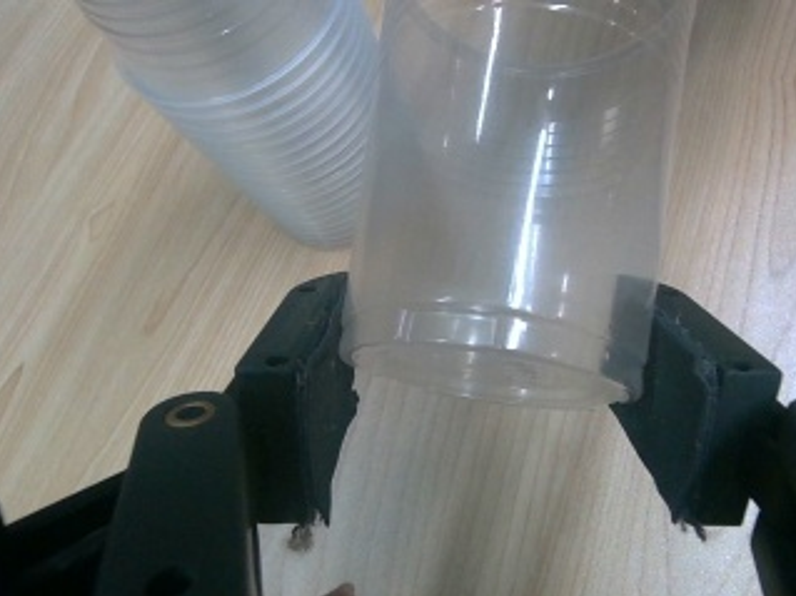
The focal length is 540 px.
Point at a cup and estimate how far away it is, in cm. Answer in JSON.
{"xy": [507, 258], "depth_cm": 7.7}
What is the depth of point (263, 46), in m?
0.134
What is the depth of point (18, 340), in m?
0.245
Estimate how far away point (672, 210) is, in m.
0.198
